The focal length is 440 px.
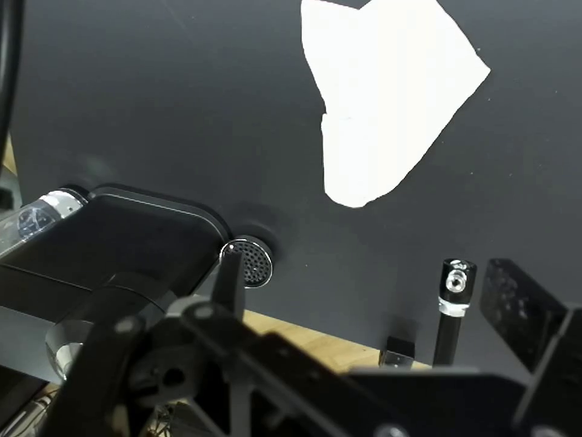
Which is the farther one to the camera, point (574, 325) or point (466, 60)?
point (466, 60)

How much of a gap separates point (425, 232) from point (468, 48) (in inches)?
9.71

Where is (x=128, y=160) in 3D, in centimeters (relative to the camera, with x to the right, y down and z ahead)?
(-26.2, -9.4, 71.4)

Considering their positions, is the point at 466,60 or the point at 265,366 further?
the point at 466,60

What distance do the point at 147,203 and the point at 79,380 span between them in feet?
2.202

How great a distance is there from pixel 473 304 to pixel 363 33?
1.362 ft

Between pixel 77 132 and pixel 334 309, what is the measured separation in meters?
0.509

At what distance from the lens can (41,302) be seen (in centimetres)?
50.8

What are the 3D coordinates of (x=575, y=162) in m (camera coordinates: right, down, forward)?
(0.344, -0.068, 0.545)

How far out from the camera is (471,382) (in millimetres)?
94

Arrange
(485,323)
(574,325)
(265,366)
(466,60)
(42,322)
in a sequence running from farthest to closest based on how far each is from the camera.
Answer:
(485,323), (466,60), (42,322), (574,325), (265,366)

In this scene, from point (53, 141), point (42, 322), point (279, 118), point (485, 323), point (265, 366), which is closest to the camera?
point (265, 366)

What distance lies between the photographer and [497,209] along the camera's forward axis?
0.595 m

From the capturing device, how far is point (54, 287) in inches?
20.84

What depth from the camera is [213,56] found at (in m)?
0.601

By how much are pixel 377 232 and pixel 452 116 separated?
0.192m

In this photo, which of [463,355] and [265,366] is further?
[463,355]

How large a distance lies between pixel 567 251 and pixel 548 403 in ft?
2.007

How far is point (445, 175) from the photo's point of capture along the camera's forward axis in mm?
592

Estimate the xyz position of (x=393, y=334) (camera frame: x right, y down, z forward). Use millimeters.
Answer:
(167, 189, 730)

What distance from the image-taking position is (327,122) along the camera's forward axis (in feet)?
1.976

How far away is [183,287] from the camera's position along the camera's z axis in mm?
598

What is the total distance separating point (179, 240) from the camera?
0.666 meters
